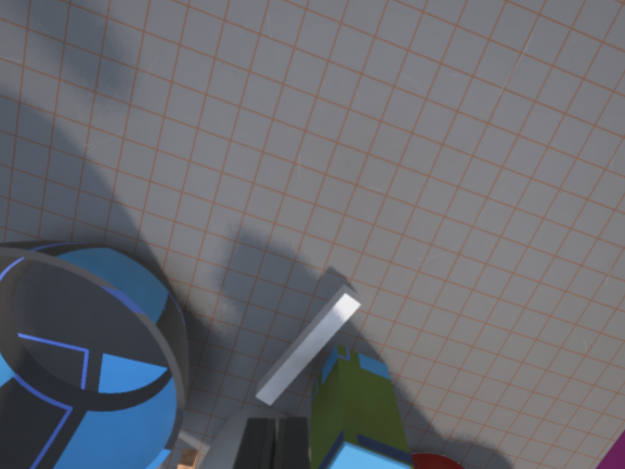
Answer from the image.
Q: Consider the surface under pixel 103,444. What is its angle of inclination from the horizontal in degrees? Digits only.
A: 73
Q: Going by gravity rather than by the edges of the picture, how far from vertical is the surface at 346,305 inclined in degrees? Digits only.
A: 90
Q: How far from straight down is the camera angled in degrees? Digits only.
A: 17
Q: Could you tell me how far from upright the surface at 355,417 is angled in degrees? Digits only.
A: 0
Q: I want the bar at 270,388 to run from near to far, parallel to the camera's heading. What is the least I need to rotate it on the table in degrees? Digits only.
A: 35
